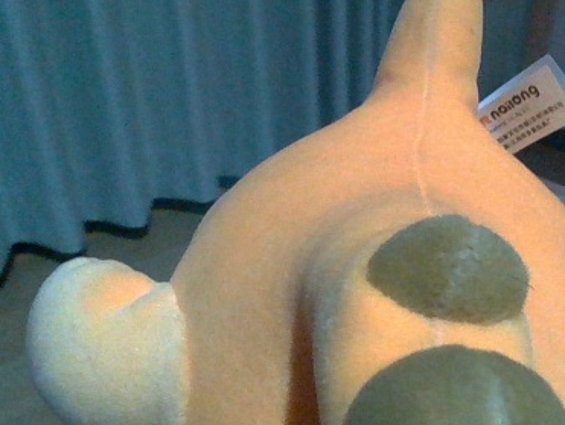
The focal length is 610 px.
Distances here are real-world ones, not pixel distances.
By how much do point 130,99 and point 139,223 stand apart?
0.237 metres

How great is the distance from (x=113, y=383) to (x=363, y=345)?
87 mm

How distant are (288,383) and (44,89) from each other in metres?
1.080

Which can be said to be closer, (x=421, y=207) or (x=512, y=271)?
(x=512, y=271)

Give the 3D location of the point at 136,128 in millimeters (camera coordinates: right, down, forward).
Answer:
(-263, -151, 1149)

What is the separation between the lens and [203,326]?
0.446 feet

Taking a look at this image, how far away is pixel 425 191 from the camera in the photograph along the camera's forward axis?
5.00 inches

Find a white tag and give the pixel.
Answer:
[530,105]

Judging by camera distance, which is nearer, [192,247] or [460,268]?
[460,268]

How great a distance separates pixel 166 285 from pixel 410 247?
0.306 feet

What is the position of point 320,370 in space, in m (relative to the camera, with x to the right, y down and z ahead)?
(0.005, 0.020, 0.076)

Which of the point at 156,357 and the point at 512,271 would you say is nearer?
the point at 512,271

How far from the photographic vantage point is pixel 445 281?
0.068 metres

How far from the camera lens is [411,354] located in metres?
0.065

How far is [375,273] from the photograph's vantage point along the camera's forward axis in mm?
75

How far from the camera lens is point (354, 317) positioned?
2.87 inches

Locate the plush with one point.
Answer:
(425, 278)

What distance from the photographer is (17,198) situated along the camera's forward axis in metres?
1.166

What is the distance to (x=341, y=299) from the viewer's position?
77 mm
